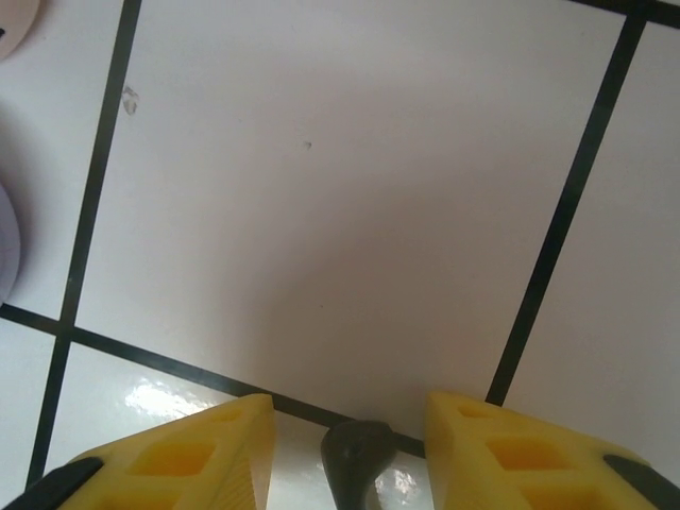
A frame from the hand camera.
Which one is farther, camera-wise: the spot at pixel 529,427 or the spot at pixel 77,175? -> The spot at pixel 77,175, by depth.
Please tell me the depth of the spot at pixel 656,211 as seen from the camera. Give it in millimetres. -> It's 84 mm away.
Depth of the spot at pixel 553,104 from the viewer (millimetres)? -> Approximately 83 mm.
In this image, which is closer: the spot at pixel 100,460 or the spot at pixel 289,371? -> Going with the spot at pixel 100,460.
Need depth of the spot at pixel 378,203 from the camera. Give it in millimetres. -> It's 89 mm away.
I need the actual distance from the spot at pixel 289,371 to the spot at pixel 553,104, not the on-screen one. Give it in millimetres. -> approx 79 mm
Work out how far the spot at pixel 77,175 is from the spot at pixel 656,211. Give it in millimetres. -> I get 124 mm.
